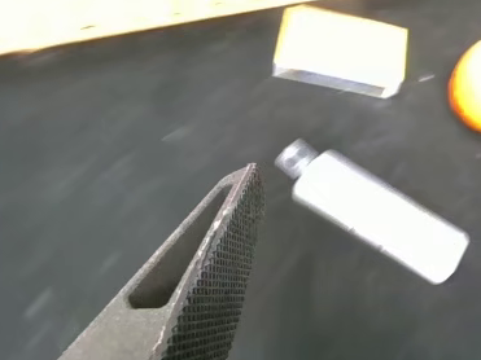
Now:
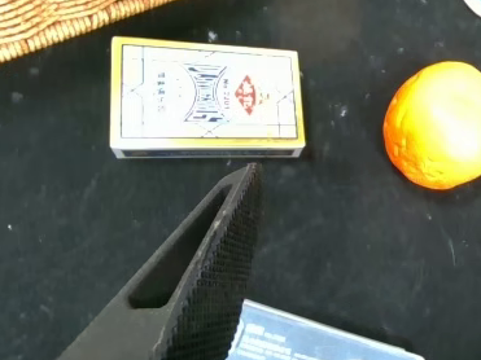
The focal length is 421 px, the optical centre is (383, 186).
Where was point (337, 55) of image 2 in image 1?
[427, 44]
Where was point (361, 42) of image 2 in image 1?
[444, 39]
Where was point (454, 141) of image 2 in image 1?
out of view
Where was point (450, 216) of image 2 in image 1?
out of view
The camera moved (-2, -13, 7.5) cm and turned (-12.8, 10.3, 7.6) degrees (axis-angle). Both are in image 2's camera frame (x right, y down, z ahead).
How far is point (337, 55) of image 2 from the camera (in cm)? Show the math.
In image 1: (427, 44)
Lens distortion: small
With the camera's turn undone = (427, 44) rotated by (12.8, -10.3, -7.6) degrees = (324, -72)
Parallax in y = -72 − 55 = -127 px
Pixels from centre = -72 − 186 = -258 px
Depth = (focal length × move down − pixels from centre × move ahead) ÷ parallax = (421 × (-13) − (-258) × 7.5) ÷ (-127) = (-5473 − (-1935)) ÷ (-127) = -3538 ÷ (-127) = 27.9 cm
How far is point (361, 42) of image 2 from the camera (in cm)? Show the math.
In image 1: (444, 39)
Lens distortion: small
With the camera's turn undone = (444, 39) rotated by (12.8, -10.3, -7.6) degrees = (342, -79)
Parallax in y = -79 − 42 = -121 px
Pixels from centre = -79 − 186 = -265 px
Depth = (focal length × move down − pixels from centre × move ahead) ÷ parallax = (421 × (-13) − (-265) × 7.5) ÷ (-121) = (-5473 − (-1987.5)) ÷ (-121) = -3485.5 ÷ (-121) = 28.8 cm
